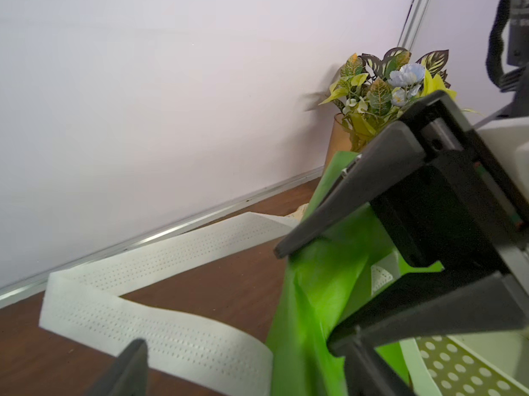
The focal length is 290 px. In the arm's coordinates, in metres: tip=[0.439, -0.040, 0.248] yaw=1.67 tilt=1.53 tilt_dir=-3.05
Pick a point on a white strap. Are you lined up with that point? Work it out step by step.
White strap: at (190, 360)
Where the gripper would land if lowered vertically: (238, 389)
Error right in the image ≈ -0.020 m
Error up in the image ≈ 0.010 m
Image right, in the arm's axes = (cos(yaw), sin(yaw)) = (cos(1.67), sin(1.67)) = (-0.099, 0.995)
Image up, in the arm's axes = (-sin(yaw), cos(yaw)) = (-0.995, -0.099)
Move = error right * image right + error up * image up = -0.020 * (-0.099, 0.995) + 0.010 * (-0.995, -0.099) = (-0.008, -0.021) m
Target = tip + move = (0.439, -0.040) + (-0.008, -0.021) = (0.431, -0.061) m
Distance to move = sqrt((-0.008)^2 + (-0.021)^2) = 0.022 m
Lined up (within 0.02 m)? 0.022 >= 0.02, so no
